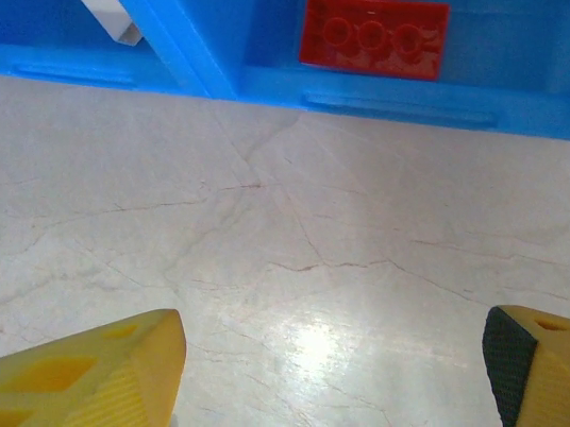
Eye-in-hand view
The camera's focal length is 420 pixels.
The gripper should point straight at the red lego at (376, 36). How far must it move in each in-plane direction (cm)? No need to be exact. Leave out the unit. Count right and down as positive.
[+2, -4]

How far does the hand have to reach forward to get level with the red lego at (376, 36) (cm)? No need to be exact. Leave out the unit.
13

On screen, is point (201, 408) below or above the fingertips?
below

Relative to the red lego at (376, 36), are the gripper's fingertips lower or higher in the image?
lower

